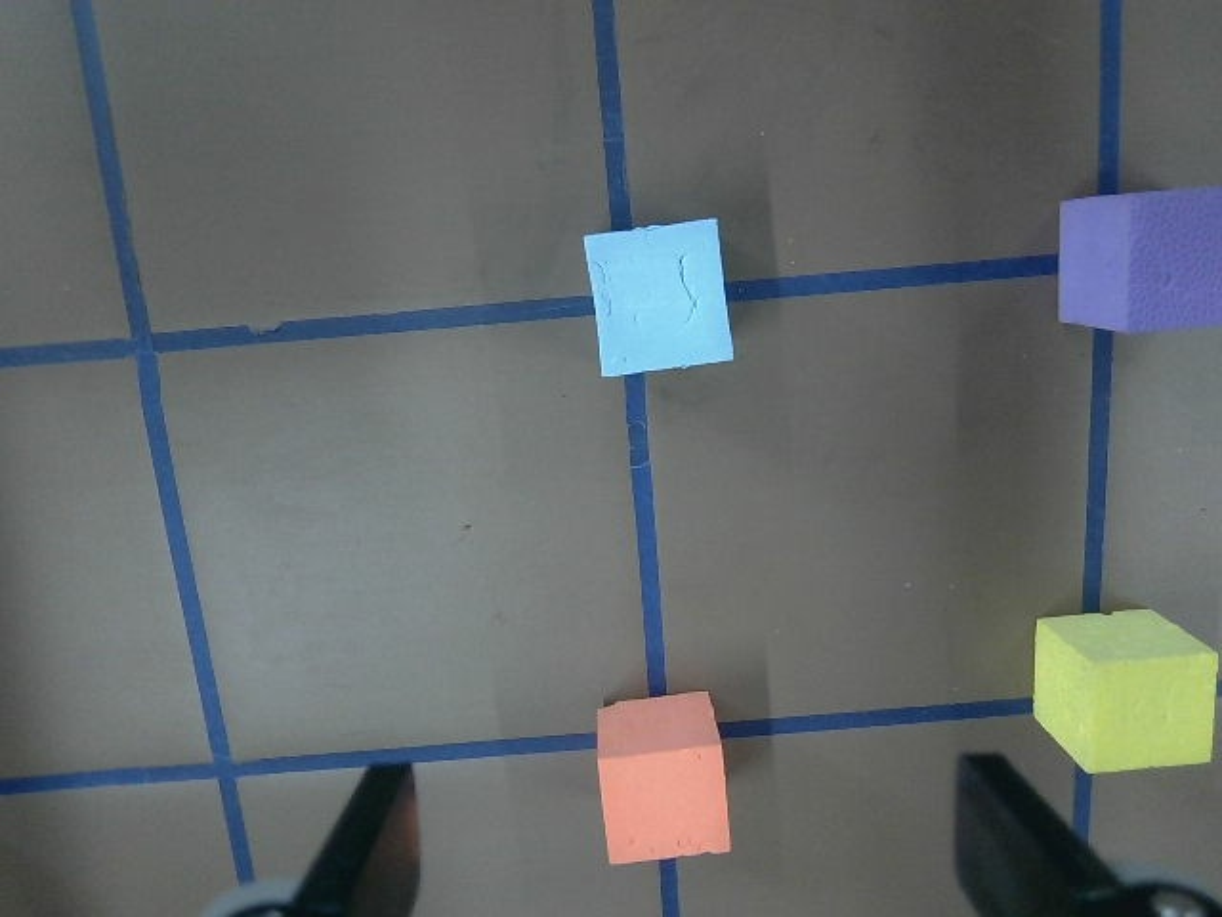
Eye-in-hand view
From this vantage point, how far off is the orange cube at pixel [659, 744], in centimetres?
43.7
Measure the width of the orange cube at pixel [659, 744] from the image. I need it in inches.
2.4
